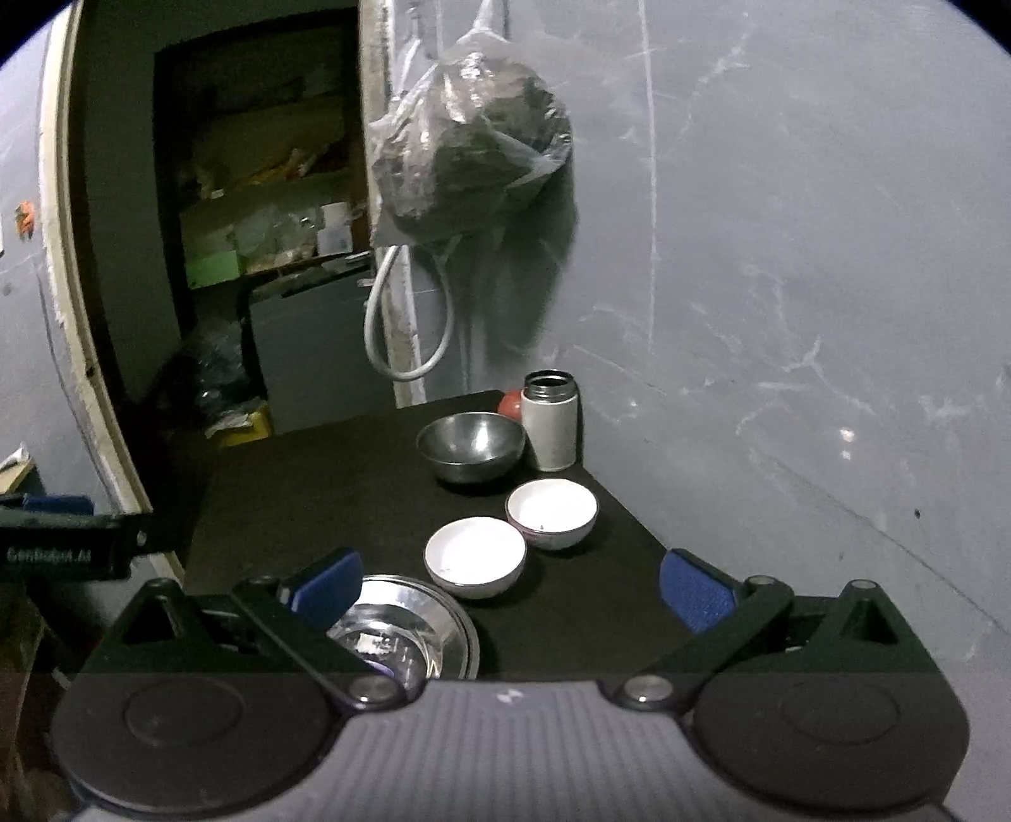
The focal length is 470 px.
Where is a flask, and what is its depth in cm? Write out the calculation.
Pixel: (550, 421)
Edges: (520, 421), (580, 421)
Apparent size = 580 − 520 = 60 px
Real size ≈ 6.9 cm
Depth = focal length × real size / apparent size = 470 × 6.9 / 60 = 54.0 cm
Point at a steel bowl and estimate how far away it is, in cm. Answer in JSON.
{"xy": [470, 446], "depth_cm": 57.7}
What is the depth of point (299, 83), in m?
1.49
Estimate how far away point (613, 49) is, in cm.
30.9
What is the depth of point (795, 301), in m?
0.24
